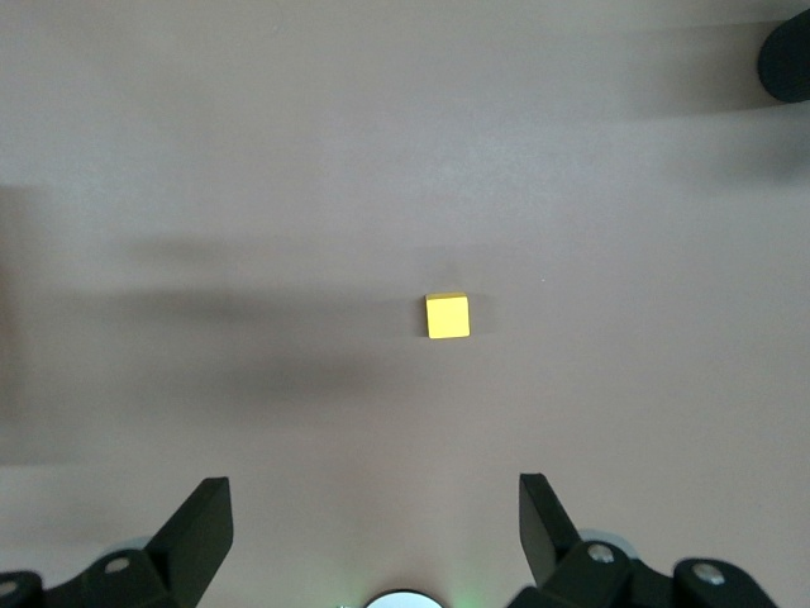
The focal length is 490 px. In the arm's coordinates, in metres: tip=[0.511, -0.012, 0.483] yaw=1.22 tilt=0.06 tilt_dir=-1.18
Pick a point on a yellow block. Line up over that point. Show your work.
Yellow block: pixel (448, 309)
Spot straight below the gripper: (412, 294)
Error right in the picture ~ 0.045 m
Error up in the picture ~ -0.013 m
Picture right, in the arm's axes = (cos(yaw), sin(yaw)) = (cos(1.22), sin(1.22)) = (0.344, 0.939)
Picture up, in the arm's axes = (-sin(yaw), cos(yaw)) = (-0.939, 0.344)
Move = error right * picture right + error up * picture up = 0.045 * (0.344, 0.939) + (-0.013) * (-0.939, 0.344) = (0.028, 0.038) m
Goal = tip + move = (0.511, -0.012) + (0.028, 0.038) = (0.539, 0.026) m
Length of the move = sqrt(0.028**2 + 0.038**2) = 0.047 m
Already lined up (within 0.02 m)? 0.047 >= 0.02, so no
